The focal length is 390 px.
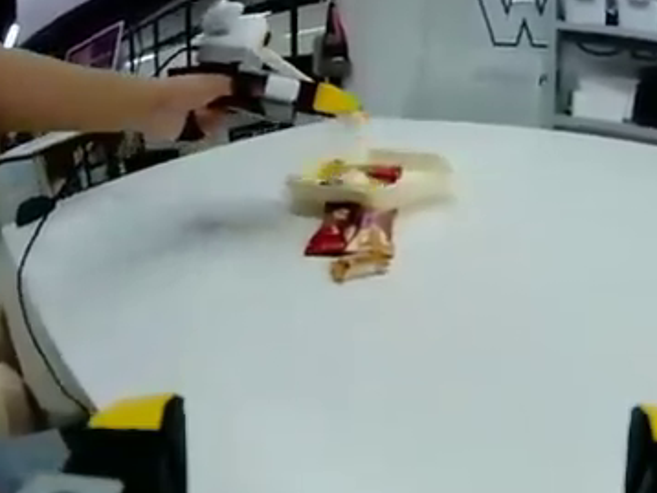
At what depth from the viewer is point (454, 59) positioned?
7.575 ft

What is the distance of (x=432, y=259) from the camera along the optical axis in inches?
12.02

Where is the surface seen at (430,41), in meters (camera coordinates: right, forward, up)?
(0.659, 2.322, 1.424)

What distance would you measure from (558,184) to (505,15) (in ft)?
7.488

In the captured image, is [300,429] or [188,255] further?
[188,255]

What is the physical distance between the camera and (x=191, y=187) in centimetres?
60.2

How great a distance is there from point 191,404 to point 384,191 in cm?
27.4

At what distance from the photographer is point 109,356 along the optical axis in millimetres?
217

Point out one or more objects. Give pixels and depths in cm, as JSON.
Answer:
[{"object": "container", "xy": [410, 184], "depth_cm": 38.9}]

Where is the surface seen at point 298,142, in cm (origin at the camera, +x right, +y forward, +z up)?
(-7.9, 92.7, 25.6)

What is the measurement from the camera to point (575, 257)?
27.5 centimetres

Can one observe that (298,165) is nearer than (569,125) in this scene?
Yes

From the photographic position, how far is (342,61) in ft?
8.033

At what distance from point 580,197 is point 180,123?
1.581 ft

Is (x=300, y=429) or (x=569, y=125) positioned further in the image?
(x=569, y=125)

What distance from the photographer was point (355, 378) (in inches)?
7.53

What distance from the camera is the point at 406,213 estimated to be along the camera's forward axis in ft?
1.340

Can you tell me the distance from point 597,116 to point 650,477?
2.320m
